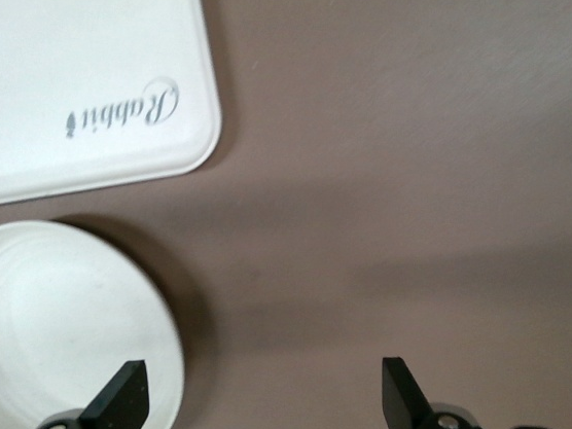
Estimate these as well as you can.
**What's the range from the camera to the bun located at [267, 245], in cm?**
not in the image

